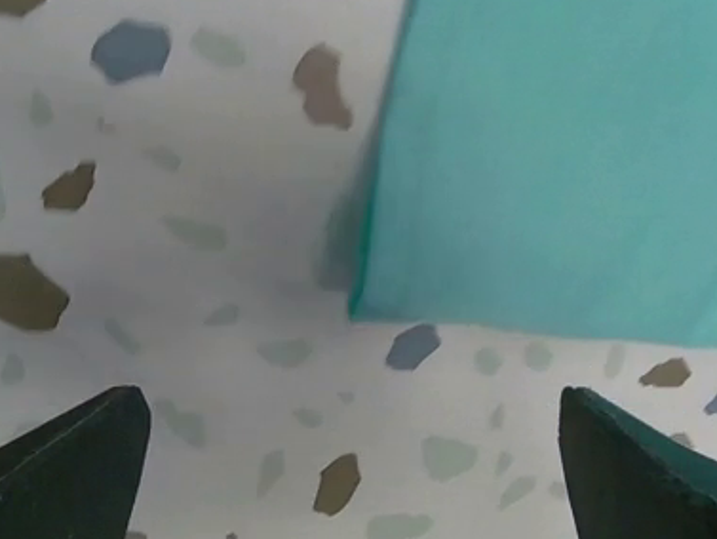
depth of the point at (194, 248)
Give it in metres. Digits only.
0.171
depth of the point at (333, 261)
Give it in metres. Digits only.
0.183
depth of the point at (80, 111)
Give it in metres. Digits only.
0.154
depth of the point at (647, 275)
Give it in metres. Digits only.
0.213
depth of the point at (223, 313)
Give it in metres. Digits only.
0.179
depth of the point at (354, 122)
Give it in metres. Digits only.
0.172
